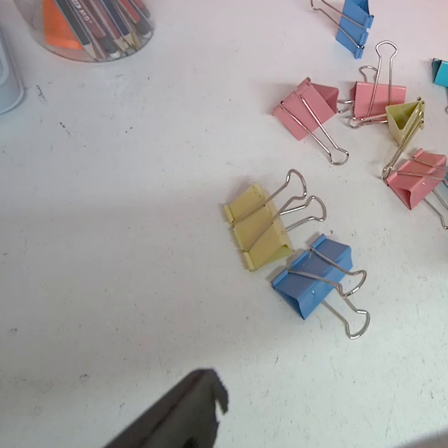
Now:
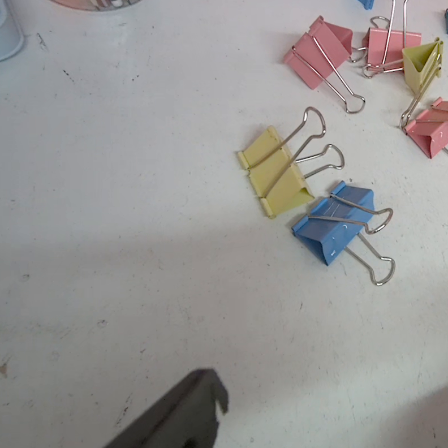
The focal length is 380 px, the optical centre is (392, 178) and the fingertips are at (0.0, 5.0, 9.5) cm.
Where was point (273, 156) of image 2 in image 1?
[257, 213]
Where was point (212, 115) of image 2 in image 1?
[201, 167]
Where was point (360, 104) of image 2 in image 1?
[344, 157]
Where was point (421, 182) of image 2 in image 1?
[400, 233]
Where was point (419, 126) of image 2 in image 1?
[400, 178]
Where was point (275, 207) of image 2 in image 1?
[257, 261]
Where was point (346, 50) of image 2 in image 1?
[331, 108]
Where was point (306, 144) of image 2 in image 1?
[288, 203]
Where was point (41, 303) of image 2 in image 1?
[27, 357]
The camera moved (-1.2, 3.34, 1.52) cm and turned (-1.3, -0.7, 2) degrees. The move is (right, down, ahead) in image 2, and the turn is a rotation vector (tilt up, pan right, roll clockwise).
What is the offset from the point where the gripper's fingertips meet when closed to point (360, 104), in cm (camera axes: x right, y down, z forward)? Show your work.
Same point in image 1: (344, 157)
Lens distortion: small, but non-square pixels can throw off triangulation
Depth by eye ≈ 32.7 cm
Right of the camera ≈ -2.8 cm
Down from the camera ≈ -5.9 cm
Offset = (right, down, depth) − fingertips = (-2.8, -5.9, 32.7) − (0.0, 5.0, 9.5) = (-2.8, -10.9, 23.2) cm
Between the fingers? no
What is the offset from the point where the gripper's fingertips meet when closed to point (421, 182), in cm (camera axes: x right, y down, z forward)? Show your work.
Same point in image 1: (400, 233)
Lens distortion: small, but non-square pixels can throw off triangulation
Depth by eye ≈ 30.8 cm
Right of the camera = (x − centre x) × depth ÷ focal length = (421 − 392) × 30.8 ÷ 380 = 2.4 cm
Down from the camera = (y − centre y) × depth ÷ focal length = (182 − 178) × 30.8 ÷ 380 = 0.3 cm
Offset = (right, down, depth) − fingertips = (2.4, 0.3, 30.8) − (0.0, 5.0, 9.5) = (2.4, -4.7, 21.3) cm
Between the fingers? no
